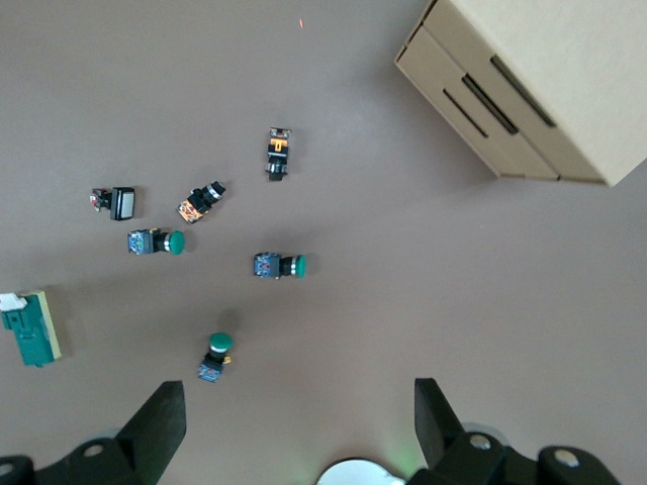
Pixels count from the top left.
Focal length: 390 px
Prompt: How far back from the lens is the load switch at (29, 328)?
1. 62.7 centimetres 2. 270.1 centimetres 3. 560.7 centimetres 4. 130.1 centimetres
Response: 1. 62.7 centimetres

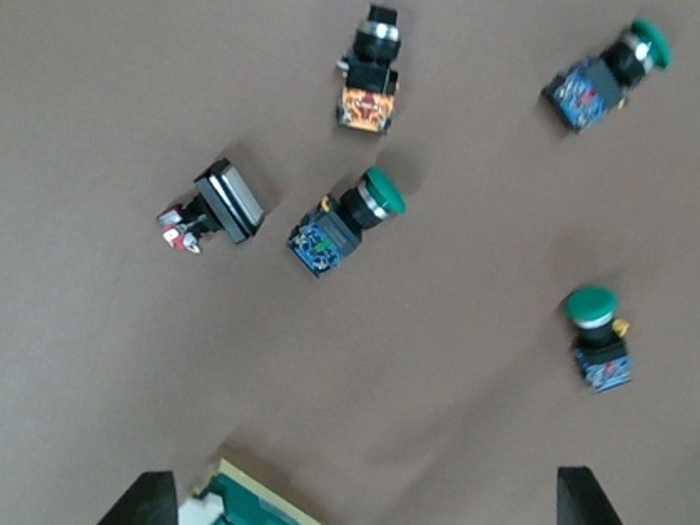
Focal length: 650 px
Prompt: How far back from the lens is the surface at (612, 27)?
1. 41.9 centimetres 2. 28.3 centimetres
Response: 1. 41.9 centimetres

